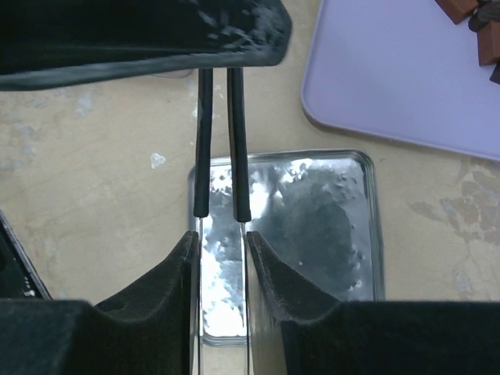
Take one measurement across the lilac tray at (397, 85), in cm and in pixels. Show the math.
Physical span ≈ 12.9 cm
Edges: (431, 146), (455, 25)
Span in the image = √((455 - 431)² + (146 - 25)²) = 123 px
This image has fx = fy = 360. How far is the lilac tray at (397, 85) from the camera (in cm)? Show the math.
Depth = focal length · physical span / span in the image = 360 · 12.9 / 123 = 37.8 cm
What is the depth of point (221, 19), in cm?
8.4
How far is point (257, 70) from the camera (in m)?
0.380
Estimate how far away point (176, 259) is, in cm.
10.8
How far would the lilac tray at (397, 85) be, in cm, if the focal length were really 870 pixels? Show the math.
Depth = focal length · physical span / span in the image = 870 · 12.9 / 123 = 91.2 cm
